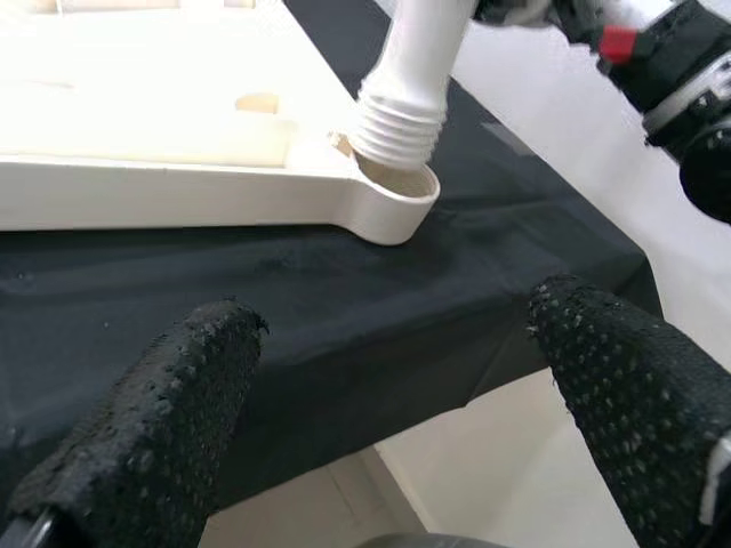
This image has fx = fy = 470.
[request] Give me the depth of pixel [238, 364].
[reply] about 8.5 cm
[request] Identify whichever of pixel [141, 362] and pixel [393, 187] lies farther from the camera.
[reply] pixel [393, 187]
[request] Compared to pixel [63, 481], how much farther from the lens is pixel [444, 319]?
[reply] about 22.3 cm
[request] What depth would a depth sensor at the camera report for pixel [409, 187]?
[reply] about 29.1 cm
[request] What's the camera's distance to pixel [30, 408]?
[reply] about 17.0 cm
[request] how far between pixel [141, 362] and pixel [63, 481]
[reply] about 2.0 cm
